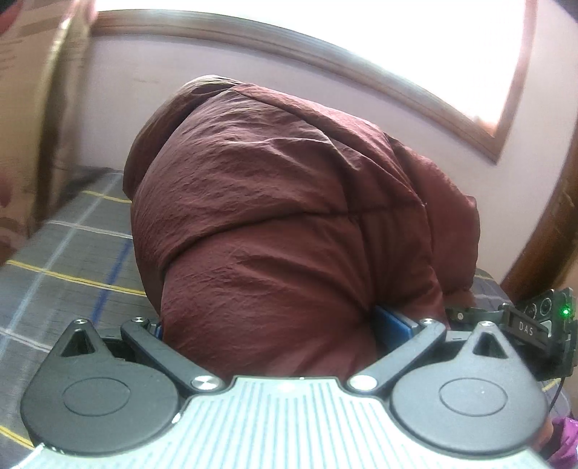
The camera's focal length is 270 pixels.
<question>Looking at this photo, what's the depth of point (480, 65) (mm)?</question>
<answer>The camera sees point (480, 65) at a depth of 473 mm.</answer>
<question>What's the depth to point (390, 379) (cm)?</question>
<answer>The camera is separated from point (390, 379) by 6.1 cm.</answer>
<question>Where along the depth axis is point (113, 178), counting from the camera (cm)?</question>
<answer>The camera is separated from point (113, 178) by 43.4 cm.</answer>
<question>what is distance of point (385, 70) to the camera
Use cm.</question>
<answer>The range from the camera to point (385, 70) is 47.8 cm.</answer>
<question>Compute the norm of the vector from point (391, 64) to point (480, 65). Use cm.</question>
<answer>Measured in 3D, the distance from point (391, 64) to point (480, 65) is 30.9 cm.</answer>
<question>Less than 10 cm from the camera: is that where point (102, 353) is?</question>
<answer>yes</answer>
